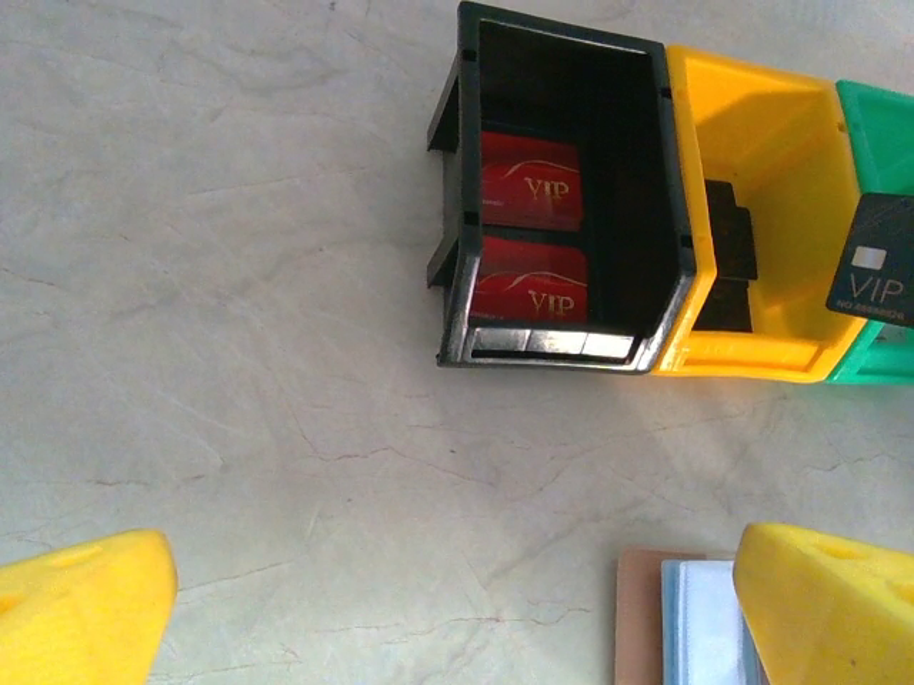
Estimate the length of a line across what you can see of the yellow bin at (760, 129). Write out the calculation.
Real size ≈ 18.3 cm
Edges: (759, 377), (770, 69)
Size in pixels = √((770 − 759)² + (377 − 69)²) = 308 px
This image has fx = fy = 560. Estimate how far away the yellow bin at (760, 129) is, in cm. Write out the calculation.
Distance = focal length × real size / size in pixels = 560 × 18.3 / 308 = 33.3 cm
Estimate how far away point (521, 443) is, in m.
0.31
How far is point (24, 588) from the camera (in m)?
0.07
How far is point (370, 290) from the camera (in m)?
0.31
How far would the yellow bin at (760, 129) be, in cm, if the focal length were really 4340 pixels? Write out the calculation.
Distance = focal length × real size / size in pixels = 4340 × 18.3 / 308 = 257.9 cm
